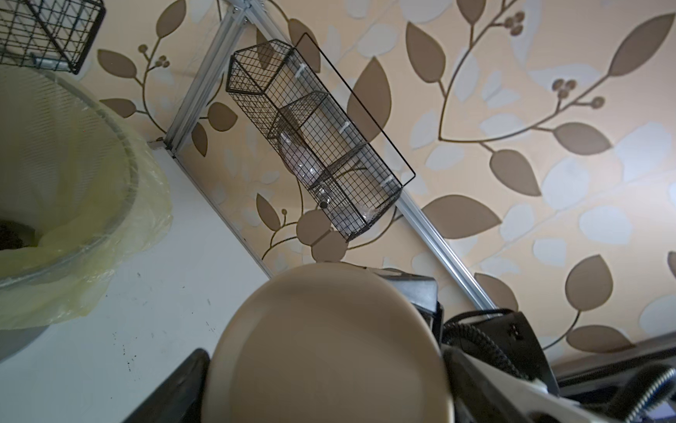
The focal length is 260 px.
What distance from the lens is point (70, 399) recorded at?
33.9 centimetres

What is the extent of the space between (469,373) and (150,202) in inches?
12.80

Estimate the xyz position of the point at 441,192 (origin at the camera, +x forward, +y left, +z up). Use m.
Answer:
(0.548, -0.213, 0.036)

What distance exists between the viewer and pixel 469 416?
0.259 feet

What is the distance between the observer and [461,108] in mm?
495

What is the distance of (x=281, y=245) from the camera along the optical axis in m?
0.738

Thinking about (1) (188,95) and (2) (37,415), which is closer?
(2) (37,415)

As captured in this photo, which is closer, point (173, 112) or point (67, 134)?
point (67, 134)

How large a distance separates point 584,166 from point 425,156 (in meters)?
0.256

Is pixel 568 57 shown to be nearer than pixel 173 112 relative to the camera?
Yes

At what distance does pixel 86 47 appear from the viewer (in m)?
0.246

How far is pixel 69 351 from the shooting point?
1.188ft

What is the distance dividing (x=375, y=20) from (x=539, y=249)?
51.7 centimetres

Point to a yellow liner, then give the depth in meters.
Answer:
(118,242), 0.247 meters

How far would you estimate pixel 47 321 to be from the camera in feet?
0.802

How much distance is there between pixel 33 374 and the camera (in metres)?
0.326

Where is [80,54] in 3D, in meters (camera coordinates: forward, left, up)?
(0.250, 0.259, 0.147)

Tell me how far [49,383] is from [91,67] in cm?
47.2
